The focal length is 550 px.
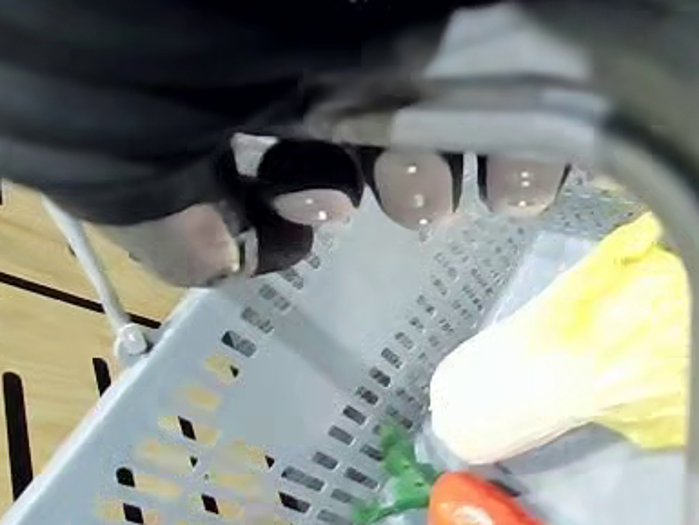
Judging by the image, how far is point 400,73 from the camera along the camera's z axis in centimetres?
6.2

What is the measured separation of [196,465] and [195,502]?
17 millimetres

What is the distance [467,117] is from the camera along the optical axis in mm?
63

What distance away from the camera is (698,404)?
6.9 cm

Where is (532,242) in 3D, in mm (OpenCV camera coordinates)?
(117, -13, 339)

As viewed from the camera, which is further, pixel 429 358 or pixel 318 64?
pixel 429 358

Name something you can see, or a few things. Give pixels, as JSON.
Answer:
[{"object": "pale yellow leafy cabbage", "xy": [581, 362]}]

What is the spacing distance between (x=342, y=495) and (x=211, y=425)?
94 mm

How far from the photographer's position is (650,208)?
6.1cm

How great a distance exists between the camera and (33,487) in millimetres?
235

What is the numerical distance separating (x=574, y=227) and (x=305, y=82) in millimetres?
298

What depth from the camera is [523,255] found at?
34.0 centimetres

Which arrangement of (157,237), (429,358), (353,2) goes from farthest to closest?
1. (429,358)
2. (157,237)
3. (353,2)

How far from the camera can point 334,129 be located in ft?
0.23

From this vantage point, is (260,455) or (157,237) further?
(260,455)

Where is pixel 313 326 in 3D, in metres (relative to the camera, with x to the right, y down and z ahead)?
(-0.018, 0.032, 0.284)

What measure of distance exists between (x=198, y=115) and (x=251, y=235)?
37 mm

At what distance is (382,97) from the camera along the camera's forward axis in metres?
0.07
